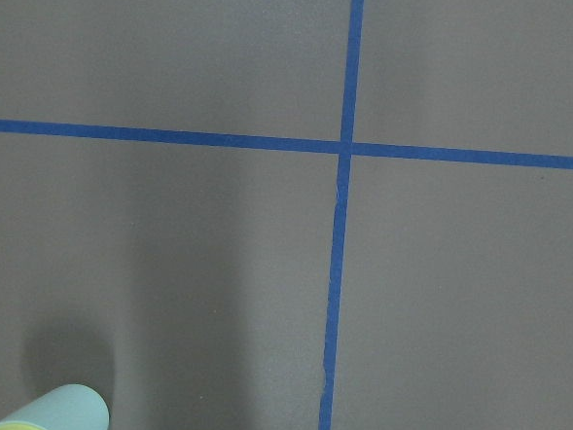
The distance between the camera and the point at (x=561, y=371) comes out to three hundred seventy-eight millimetres.
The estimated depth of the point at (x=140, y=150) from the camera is three hundred seventy millimetres.
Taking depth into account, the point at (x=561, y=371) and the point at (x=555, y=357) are thirteen millimetres apart.
